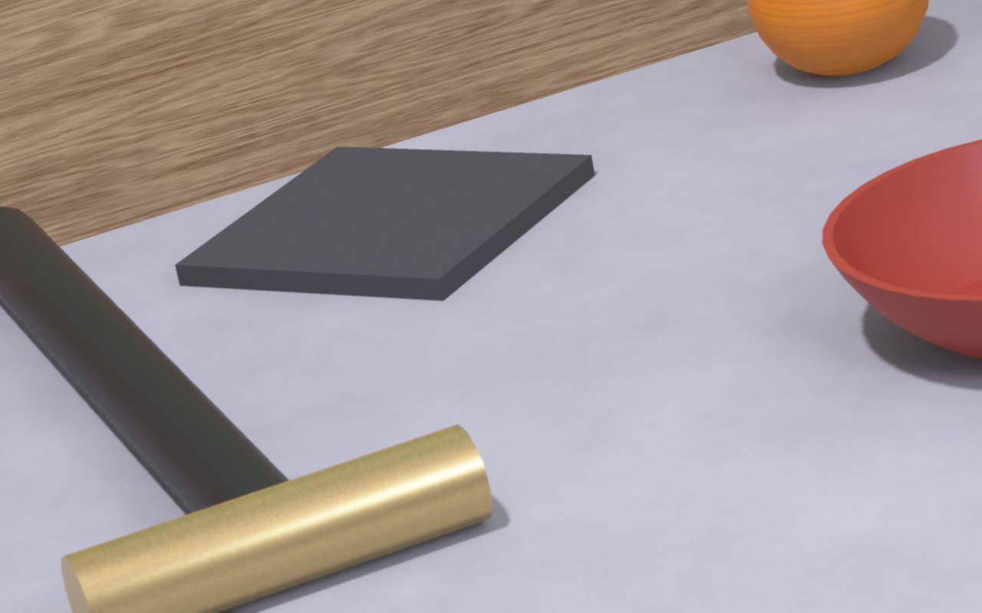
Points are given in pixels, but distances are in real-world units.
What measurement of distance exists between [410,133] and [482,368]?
0.583 m

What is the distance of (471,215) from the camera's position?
115.9 cm

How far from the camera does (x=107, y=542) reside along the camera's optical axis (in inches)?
36.89

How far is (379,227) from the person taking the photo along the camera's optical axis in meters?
1.164

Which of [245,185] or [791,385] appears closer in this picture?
[791,385]

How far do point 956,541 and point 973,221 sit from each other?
0.171m

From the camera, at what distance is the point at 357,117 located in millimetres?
1627

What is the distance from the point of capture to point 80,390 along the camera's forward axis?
1103 millimetres

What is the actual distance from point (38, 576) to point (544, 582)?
147mm

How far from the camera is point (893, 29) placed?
1.215 metres

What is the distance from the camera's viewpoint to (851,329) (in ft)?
3.423

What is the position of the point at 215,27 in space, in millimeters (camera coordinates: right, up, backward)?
(-120, 121, -1589)

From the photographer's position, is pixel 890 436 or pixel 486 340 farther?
pixel 486 340

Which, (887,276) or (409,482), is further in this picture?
(887,276)

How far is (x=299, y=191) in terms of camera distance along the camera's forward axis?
3.962ft

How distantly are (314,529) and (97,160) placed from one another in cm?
66.8

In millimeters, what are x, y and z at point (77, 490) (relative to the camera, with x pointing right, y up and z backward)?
(-117, -52, -1036)
